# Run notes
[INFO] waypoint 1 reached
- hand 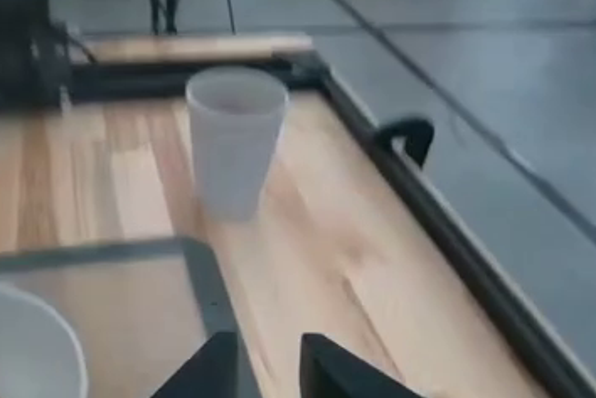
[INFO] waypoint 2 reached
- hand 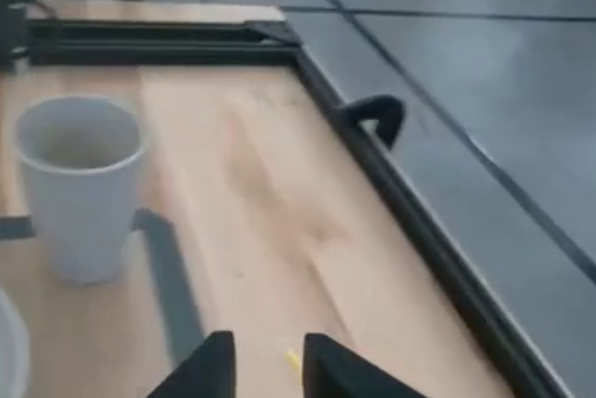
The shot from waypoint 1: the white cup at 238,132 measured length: 13 cm
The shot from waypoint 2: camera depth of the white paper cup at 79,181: 30 cm
